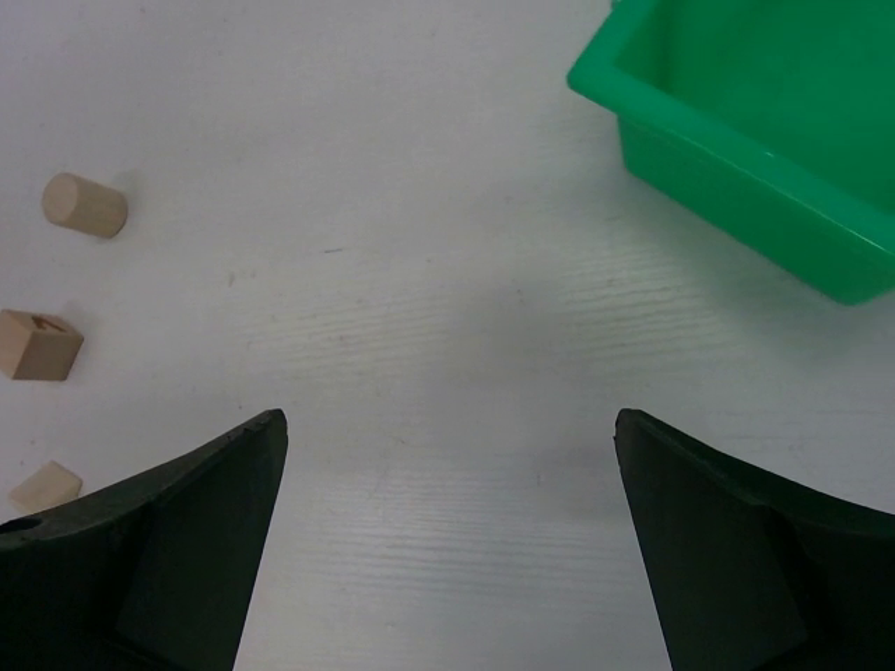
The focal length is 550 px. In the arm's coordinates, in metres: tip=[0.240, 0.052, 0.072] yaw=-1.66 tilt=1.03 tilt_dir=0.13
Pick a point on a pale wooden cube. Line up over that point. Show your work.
Pale wooden cube: pixel (38, 343)
Going straight down, the gripper lands at: (524, 410)
Offset right in the image ≈ -0.262 m
Offset up in the image ≈ 0.036 m
Image right, in the arm's axes = (cos(yaw), sin(yaw)) = (cos(-1.66), sin(-1.66)) = (-0.089, -0.996)
Image up, in the arm's axes = (-sin(yaw), cos(yaw)) = (0.996, -0.089)
Move = offset right × image right + offset up × image up = -0.262 × (-0.089, -0.996) + 0.036 × (0.996, -0.089) = (0.059, 0.258) m
Goal = tip + move = (0.240, 0.052) + (0.059, 0.258) = (0.299, 0.310) m
Length of the move = √(0.059² + 0.258²) = 0.265 m
Lined up before the move (within 0.02 m)? 0.265 ≥ 0.02, so no
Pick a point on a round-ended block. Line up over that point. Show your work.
Round-ended block: pixel (79, 203)
Going straight down, the gripper lands at: (524, 410)
Offset right in the image ≈ -0.232 m
Offset up in the image ≈ 0.109 m
Image right, in the arm's axes = (cos(yaw), sin(yaw)) = (cos(-1.66), sin(-1.66)) = (-0.089, -0.996)
Image up, in the arm's axes = (-sin(yaw), cos(yaw)) = (0.996, -0.089)
Move = offset right × image right + offset up × image up = -0.232 × (-0.089, -0.996) + 0.109 × (0.996, -0.089) = (0.129, 0.221) m
Goal = tip + move = (0.240, 0.052) + (0.129, 0.221) = (0.369, 0.273) m
Length of the move = √(0.129² + 0.221²) = 0.256 m
Lined up before the move (within 0.02 m)? 0.256 ≥ 0.02, so no
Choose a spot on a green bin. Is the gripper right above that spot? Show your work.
Green bin: pixel (753, 105)
Going straight down, the gripper lands at: (524, 410)
Offset right in the image ≈ 0.092 m
Offset up in the image ≈ 0.116 m
Image right, in the arm's axes = (cos(yaw), sin(yaw)) = (cos(-1.66), sin(-1.66)) = (-0.089, -0.996)
Image up, in the arm's axes = (-sin(yaw), cos(yaw)) = (0.996, -0.089)
Move = offset right × image right + offset up × image up = 0.092 × (-0.089, -0.996) + 0.116 × (0.996, -0.089) = (0.107, -0.102) m
Goal = tip + move = (0.240, 0.052) + (0.107, -0.102) = (0.347, -0.050) m
Length of the move = √(0.107² + (-0.102)²) = 0.148 m
Lined up (within 0.02 m)? 0.148 ≥ 0.02, so no
